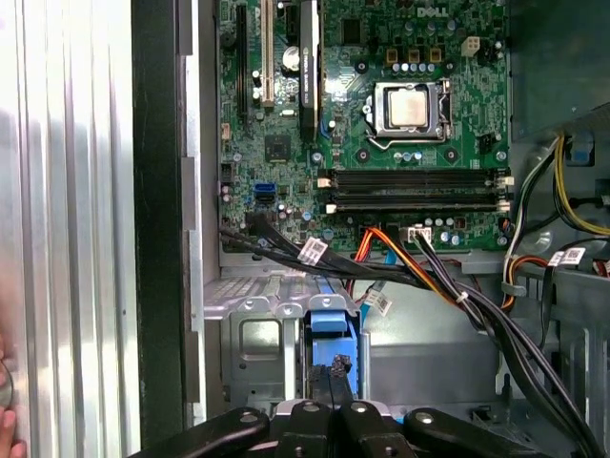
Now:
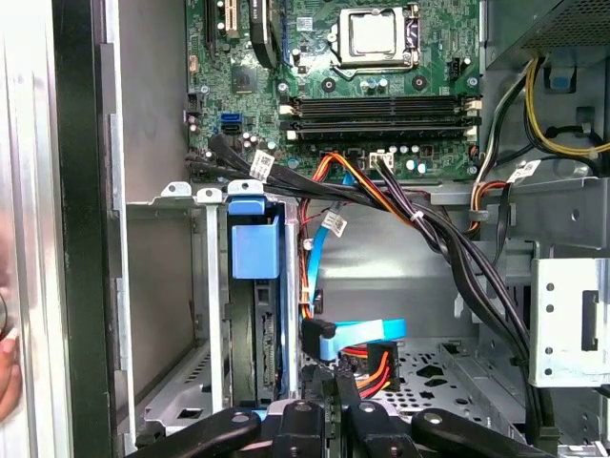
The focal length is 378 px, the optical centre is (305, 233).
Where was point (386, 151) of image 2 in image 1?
[423, 225]
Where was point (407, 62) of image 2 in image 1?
[440, 136]
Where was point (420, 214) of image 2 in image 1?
[465, 295]
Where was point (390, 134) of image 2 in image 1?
[427, 208]
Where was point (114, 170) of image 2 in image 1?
[193, 289]
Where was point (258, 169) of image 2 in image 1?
[308, 254]
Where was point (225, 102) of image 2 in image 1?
[258, 171]
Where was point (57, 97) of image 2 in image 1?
[135, 216]
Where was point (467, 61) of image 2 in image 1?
[498, 137]
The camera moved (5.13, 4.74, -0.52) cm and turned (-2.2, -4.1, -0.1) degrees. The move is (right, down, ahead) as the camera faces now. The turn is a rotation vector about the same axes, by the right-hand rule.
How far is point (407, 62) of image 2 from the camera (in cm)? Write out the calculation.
Same point in image 1: (440, 136)
Lens distortion: small
Corrected for the turn = (440, 136) rotated by (2.2, 4.1, 0.1) degrees = (473, 118)
Parallax in x = 473 - 407 = 66 px
Pixels from centre = 473 - 305 = 168 px
Depth = (focal length * move right - pixels from centre * move ahead) / parallax = (378 * 5.13 - 168 * (-0.52)) / 66 = (1939.14 - (-87.36)) / 66 = 2026.5 / 66 = 30.7 cm
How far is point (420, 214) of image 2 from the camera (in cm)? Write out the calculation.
Same point in image 1: (465, 295)
Lens distortion: small
Corrected for the turn = (465, 295) rotated by (2.2, 4.1, 0.1) degrees = (497, 282)
Parallax in x = 497 - 420 = 77 px
Pixels from centre = 497 - 305 = 192 px
Depth = (focal length * move right - pixels from centre * move ahead) / parallax = (378 * 5.13 - 192 * (-0.52)) / 77 = (1939.14 - (-99.84)) / 77 = 2038.98 / 77 = 26.5 cm
